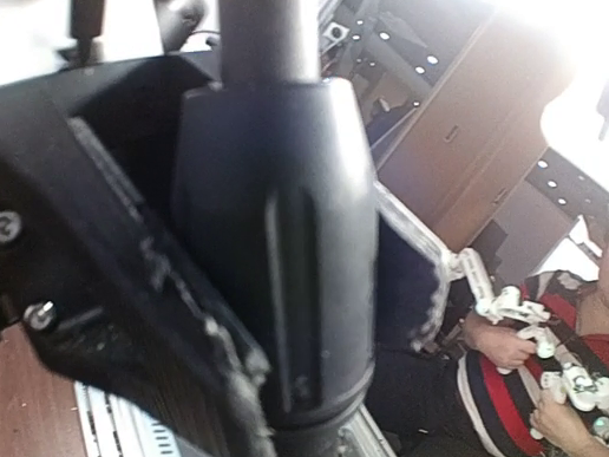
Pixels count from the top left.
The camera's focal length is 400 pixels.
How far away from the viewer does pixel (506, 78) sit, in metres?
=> 1.836
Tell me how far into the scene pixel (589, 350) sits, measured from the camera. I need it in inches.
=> 28.0
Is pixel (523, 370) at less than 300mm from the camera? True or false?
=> False
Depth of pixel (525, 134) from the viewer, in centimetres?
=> 198.3
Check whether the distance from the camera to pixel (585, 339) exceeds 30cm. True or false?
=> True
